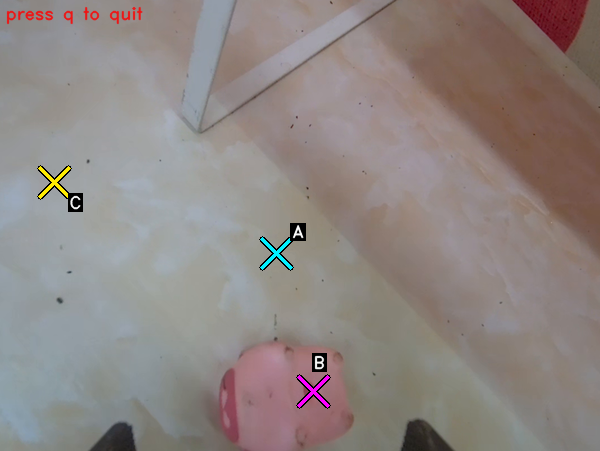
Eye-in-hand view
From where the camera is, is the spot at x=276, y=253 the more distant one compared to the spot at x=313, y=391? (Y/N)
Y
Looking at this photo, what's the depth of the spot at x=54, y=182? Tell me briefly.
Approximately 13.5 cm.
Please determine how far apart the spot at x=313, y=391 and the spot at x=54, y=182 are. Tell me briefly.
Roughly 11.7 cm.
